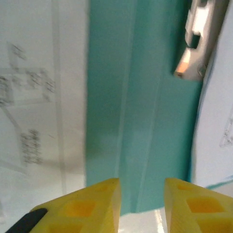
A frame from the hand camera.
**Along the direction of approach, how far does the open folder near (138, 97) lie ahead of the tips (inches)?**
1.0

